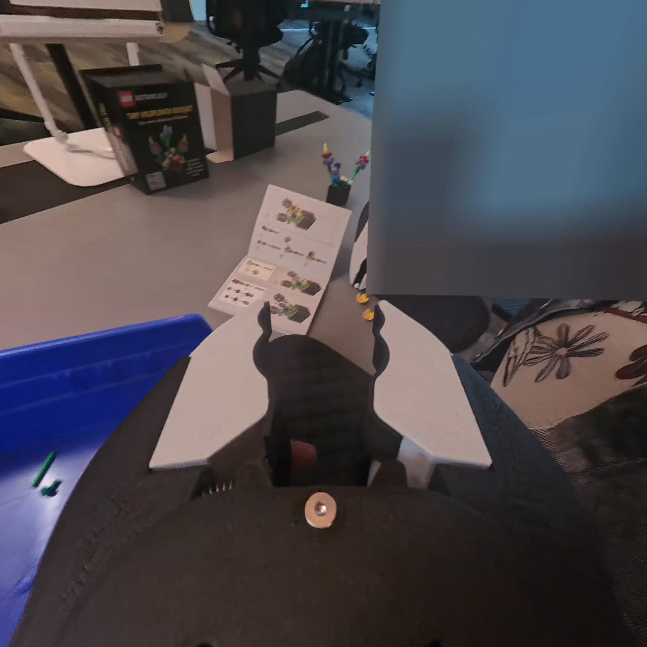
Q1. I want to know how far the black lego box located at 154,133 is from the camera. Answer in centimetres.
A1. 37.5 centimetres

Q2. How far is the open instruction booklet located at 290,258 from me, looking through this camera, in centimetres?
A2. 37.2 centimetres

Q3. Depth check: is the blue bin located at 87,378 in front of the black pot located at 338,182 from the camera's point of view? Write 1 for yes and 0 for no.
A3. 1

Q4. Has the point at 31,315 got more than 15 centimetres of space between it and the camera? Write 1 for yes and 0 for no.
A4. 1

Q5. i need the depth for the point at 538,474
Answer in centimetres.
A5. 5.8 centimetres

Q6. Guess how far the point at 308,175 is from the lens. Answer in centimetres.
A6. 54.1 centimetres

